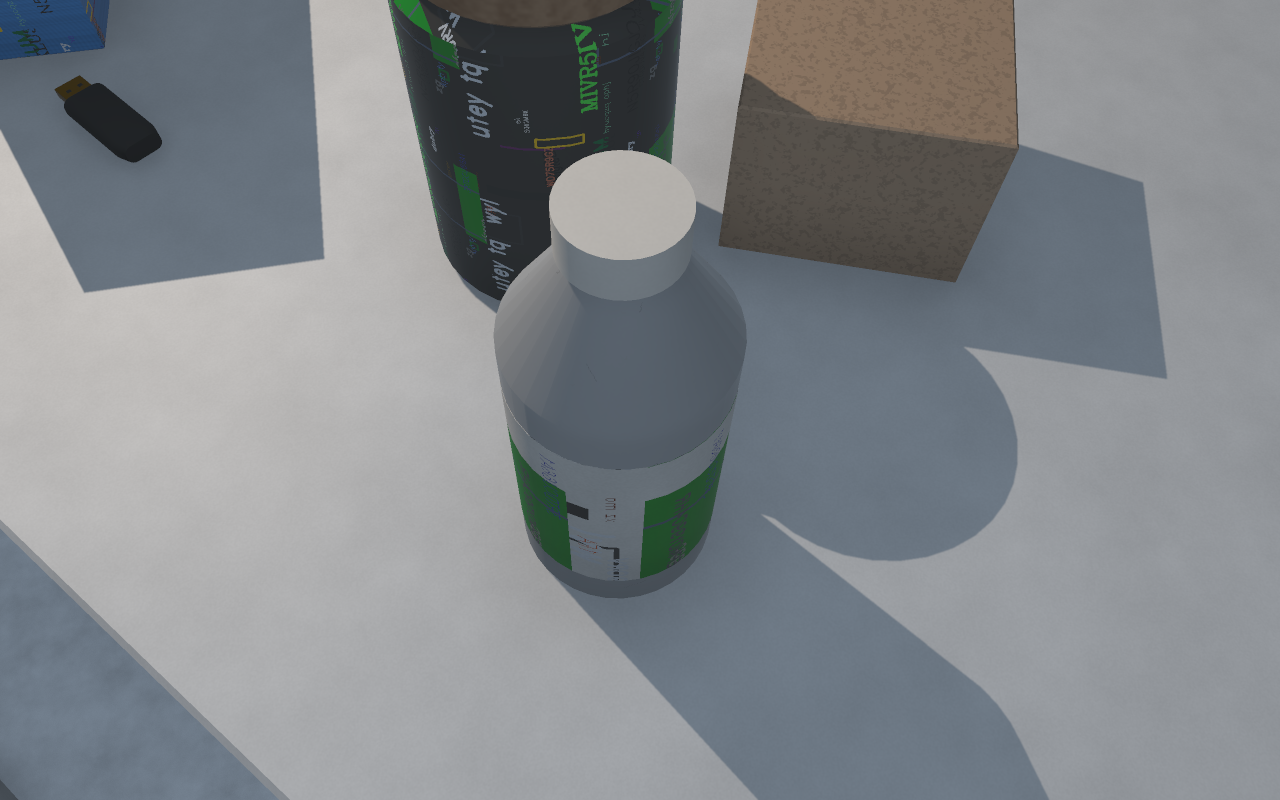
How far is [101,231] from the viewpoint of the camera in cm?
38.0

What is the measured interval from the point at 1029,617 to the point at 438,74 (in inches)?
9.49

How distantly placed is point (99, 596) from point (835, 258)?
0.277 metres

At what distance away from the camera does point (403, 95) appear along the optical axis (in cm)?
42.4

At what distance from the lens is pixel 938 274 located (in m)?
0.375

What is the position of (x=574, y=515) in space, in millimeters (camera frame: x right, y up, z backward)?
(-17, -31, -262)

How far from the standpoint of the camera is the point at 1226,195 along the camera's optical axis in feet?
1.331

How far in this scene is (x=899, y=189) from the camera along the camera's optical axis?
1.122 ft

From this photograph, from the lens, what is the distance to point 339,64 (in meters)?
0.433

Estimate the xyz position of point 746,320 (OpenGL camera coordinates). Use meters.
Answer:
(0.039, 0.029, -0.366)

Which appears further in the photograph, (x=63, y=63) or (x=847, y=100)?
(x=63, y=63)

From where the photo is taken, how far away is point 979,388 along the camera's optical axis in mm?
353

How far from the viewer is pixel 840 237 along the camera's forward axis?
36.7 centimetres

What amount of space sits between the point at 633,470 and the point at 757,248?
0.557 ft

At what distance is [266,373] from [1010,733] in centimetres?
26.9

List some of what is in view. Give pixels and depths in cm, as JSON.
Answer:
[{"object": "box", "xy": [873, 132], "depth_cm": 32.3}]

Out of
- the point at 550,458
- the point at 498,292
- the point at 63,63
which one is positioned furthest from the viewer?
the point at 63,63
